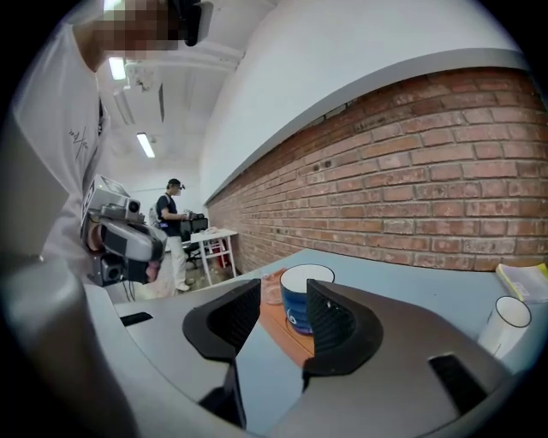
For my depth test, please say which of the spot at pixel [180, 161] and the spot at pixel [211, 185] is the farther object. Return JSON. -> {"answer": "spot at pixel [180, 161]"}
Roughly how far is the blue mug @ [300, 299] from the spot at pixel [211, 185] in the actual scene? I need it in millimetres. Return JSON. -> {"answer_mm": 2529}
how far away is the blue mug @ [300, 299] from the camera in this shot
I need it in millimetres. Return JSON. -> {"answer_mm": 140}
nearer the camera? the spot at pixel [249, 323] or the spot at pixel [253, 245]
Return JSON. -> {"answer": "spot at pixel [249, 323]"}
